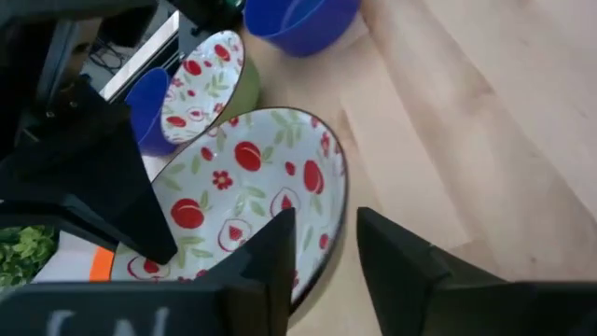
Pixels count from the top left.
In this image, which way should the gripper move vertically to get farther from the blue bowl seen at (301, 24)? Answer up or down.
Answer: Down
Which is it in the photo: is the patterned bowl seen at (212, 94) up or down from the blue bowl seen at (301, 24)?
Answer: Down
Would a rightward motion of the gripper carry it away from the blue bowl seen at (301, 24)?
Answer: Yes
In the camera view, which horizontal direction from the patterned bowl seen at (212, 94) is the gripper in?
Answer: Right
